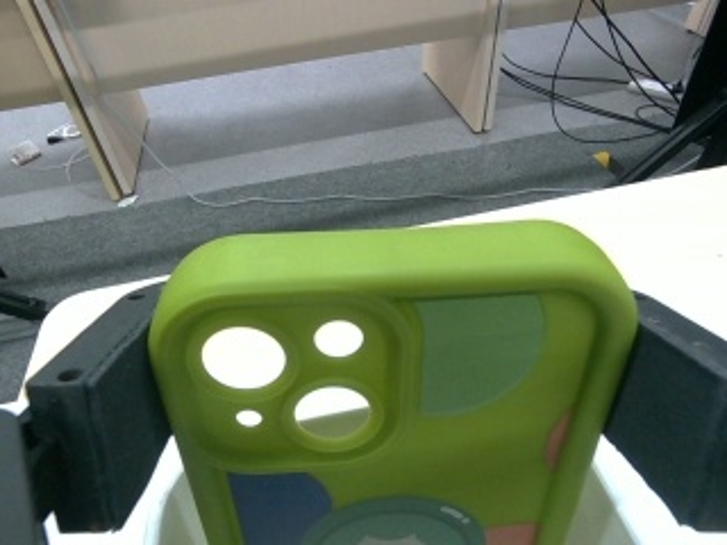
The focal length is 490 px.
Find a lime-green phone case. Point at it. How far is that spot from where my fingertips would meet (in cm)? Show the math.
Where the fingertips would meet: at (380, 306), depth ≈ 11.4 cm
Lime-green phone case: at (391, 425), depth ≈ 7.9 cm
Ahead = object depth - fingertip depth = 7.9 - 11.4 = -3.5 cm
Right of the fingertips ≈ -0.1 cm
Down from the fingertips ≈ 1.7 cm
Total distance = √(ahead² + right² + down²) = √((-3.5)² + (-0.1)² + 1.7²) = 3.9 cm
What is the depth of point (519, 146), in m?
1.63
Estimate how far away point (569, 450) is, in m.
0.09
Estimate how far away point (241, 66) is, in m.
1.43
